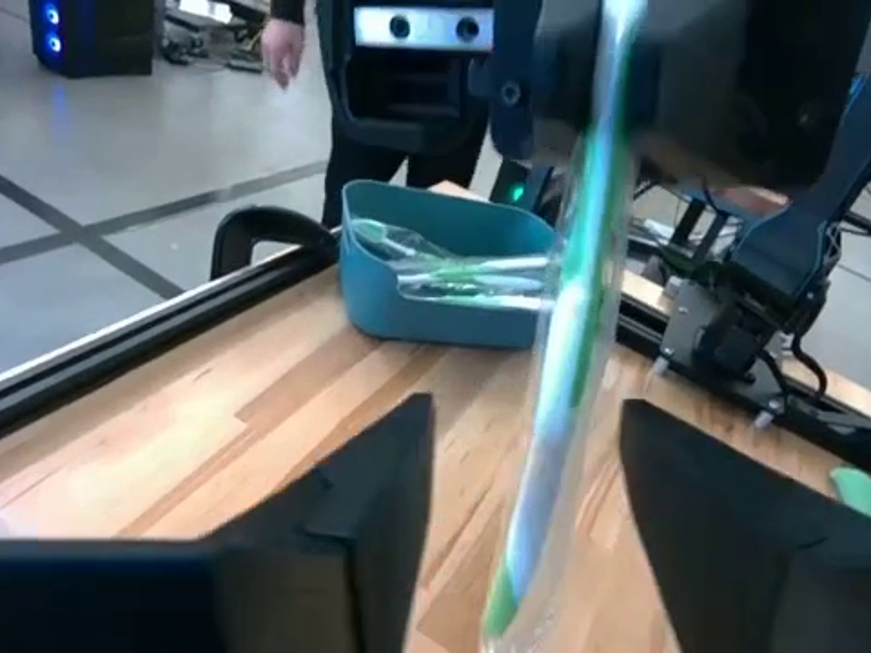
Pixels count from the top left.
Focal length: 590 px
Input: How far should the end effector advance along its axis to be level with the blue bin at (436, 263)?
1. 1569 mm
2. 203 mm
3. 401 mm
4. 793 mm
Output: 3
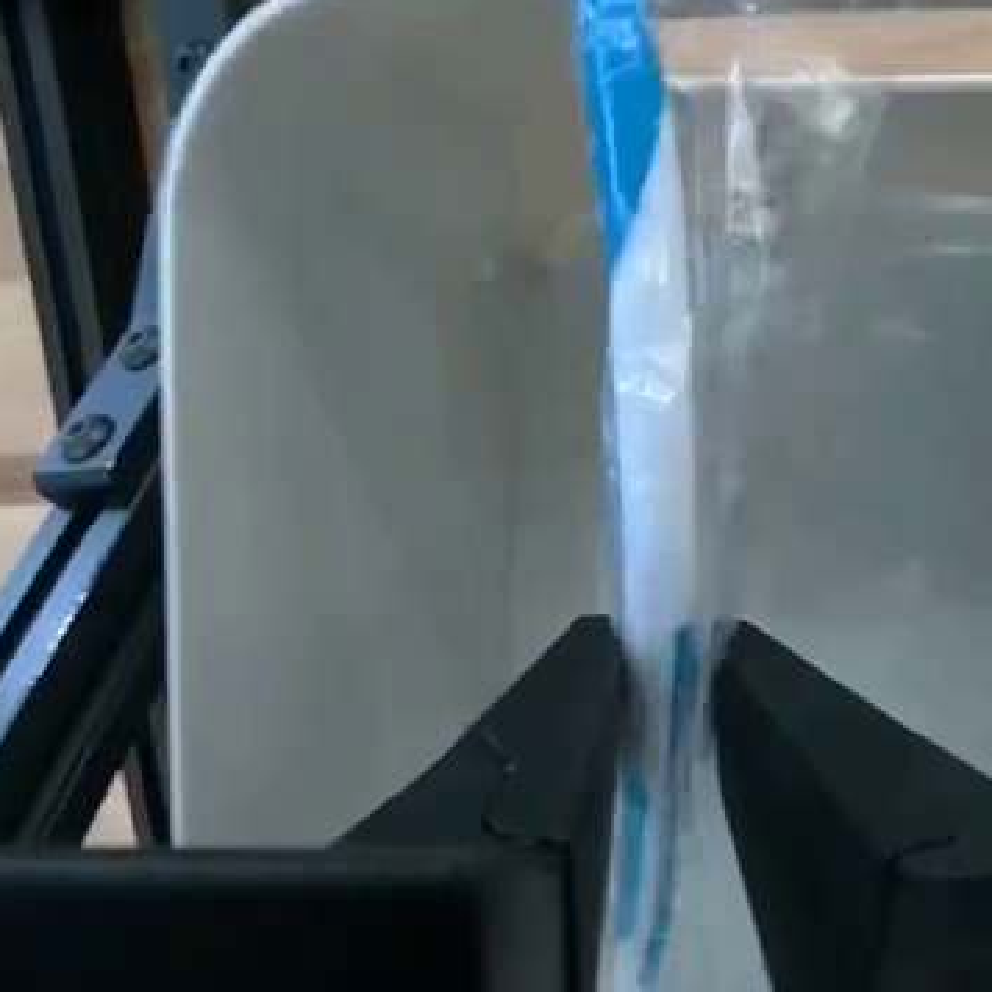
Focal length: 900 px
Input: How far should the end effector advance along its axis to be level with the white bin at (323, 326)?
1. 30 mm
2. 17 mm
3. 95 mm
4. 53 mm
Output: 1
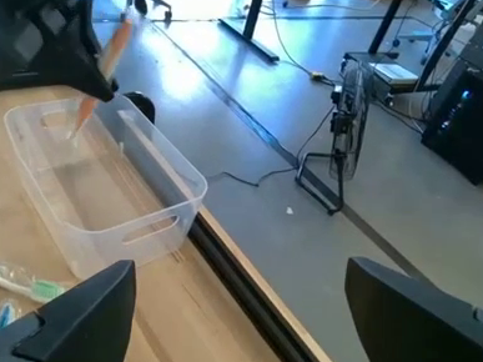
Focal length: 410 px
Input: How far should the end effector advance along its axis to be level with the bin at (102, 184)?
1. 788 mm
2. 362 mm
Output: 2
